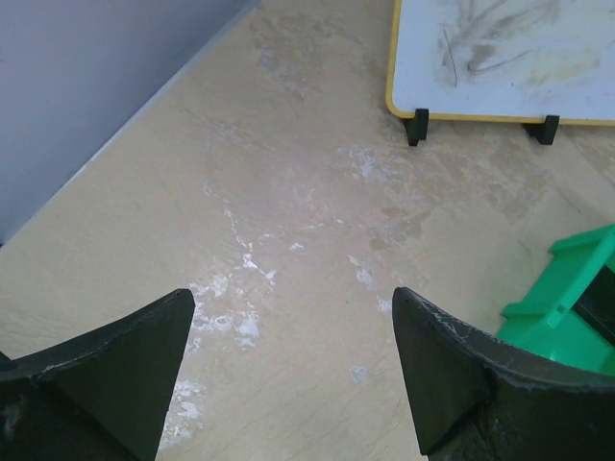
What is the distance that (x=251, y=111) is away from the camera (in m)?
0.403

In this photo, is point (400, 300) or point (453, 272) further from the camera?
point (453, 272)

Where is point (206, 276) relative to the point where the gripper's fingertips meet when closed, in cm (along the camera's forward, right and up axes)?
(21.1, -9.4, -1.6)

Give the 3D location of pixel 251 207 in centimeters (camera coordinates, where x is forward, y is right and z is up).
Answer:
(37.8, -6.2, 2.6)

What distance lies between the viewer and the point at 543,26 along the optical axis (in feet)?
1.205

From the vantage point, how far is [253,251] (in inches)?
14.48

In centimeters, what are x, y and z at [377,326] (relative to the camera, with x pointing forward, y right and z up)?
(36.1, 6.3, -8.9)

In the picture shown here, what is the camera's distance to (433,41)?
361mm

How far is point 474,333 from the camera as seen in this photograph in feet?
0.311

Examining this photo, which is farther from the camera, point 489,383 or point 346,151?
point 346,151

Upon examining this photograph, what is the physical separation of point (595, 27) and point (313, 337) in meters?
0.418

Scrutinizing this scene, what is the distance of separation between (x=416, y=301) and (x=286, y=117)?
32.4cm

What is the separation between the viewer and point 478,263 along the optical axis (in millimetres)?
383

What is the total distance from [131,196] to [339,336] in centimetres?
24.8

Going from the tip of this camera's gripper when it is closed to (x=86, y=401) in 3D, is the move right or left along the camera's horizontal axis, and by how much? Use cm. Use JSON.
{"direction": "left", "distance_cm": 3.8}

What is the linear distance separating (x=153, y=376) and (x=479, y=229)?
0.364m

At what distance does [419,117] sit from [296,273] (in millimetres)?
196

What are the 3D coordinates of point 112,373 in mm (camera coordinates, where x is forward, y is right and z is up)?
(86, -46, -32)

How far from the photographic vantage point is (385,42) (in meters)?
0.438

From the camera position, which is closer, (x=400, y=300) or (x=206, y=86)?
(x=400, y=300)

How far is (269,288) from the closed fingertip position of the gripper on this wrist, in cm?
21.7

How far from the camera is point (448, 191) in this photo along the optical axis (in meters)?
0.399

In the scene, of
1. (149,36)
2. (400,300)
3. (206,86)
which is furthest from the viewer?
(206,86)

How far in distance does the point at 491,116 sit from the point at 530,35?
84 millimetres

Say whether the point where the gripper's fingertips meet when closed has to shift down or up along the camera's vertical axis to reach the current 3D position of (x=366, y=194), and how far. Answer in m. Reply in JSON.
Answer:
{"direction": "up", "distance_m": 0.066}

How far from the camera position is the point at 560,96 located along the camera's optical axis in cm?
39.1

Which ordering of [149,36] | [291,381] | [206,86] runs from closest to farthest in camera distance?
[291,381] < [149,36] < [206,86]
